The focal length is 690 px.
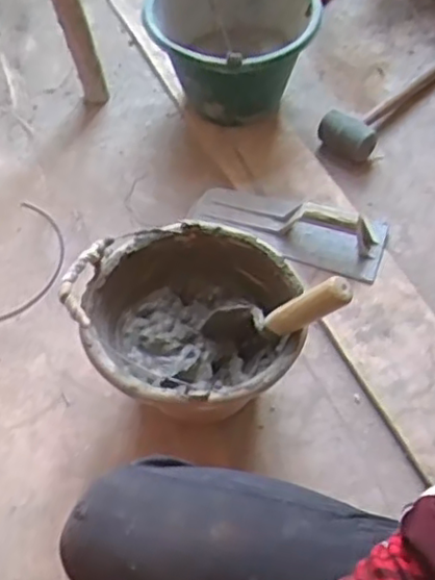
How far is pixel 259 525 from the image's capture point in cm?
53.9

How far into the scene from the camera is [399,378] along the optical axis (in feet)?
2.978

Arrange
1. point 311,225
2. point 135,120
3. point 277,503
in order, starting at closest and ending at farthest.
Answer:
1. point 277,503
2. point 311,225
3. point 135,120

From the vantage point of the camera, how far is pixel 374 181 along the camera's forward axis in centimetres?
106.7

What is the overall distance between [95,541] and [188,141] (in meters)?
0.711

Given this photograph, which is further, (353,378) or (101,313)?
(353,378)

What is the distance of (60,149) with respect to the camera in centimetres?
113.6

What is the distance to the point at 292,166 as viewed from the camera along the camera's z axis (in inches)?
42.40

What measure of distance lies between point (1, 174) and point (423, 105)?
0.709m

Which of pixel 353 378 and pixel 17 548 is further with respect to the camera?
pixel 353 378

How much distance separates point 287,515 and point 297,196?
2.048 ft

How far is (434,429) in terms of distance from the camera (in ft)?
2.832

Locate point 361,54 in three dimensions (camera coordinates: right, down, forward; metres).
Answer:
(0.262, -0.428, 1.248)

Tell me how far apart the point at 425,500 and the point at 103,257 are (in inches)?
19.30

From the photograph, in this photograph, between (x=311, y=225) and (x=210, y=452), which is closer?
(x=210, y=452)

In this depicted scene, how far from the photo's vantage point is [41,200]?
1.090m

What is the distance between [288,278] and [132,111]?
0.521m

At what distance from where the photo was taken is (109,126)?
1.182m

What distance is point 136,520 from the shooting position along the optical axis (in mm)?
560

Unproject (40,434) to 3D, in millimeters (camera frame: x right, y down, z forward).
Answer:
(-230, 188, 900)

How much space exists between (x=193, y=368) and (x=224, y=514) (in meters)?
0.305

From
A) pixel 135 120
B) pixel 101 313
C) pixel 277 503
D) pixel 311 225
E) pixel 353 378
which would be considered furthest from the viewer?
pixel 135 120

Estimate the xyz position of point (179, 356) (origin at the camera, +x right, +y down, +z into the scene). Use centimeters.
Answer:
(-4.6, 8.0, 83.0)
